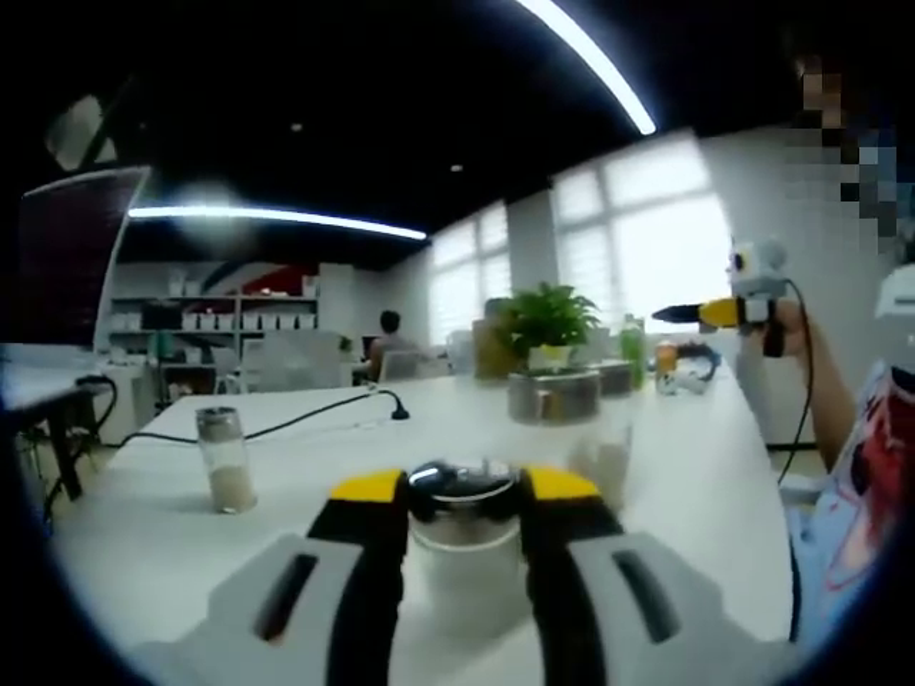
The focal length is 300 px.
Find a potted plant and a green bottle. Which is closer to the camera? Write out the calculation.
Potted plant: pixel (548, 320), depth ≈ 101.8 cm
Green bottle: pixel (634, 327), depth ≈ 74.4 cm
Compare the depths: 74.4 < 101.8
Answer: green bottle
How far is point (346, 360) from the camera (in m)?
3.105
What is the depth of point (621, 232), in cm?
235.7
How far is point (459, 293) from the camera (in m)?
4.131
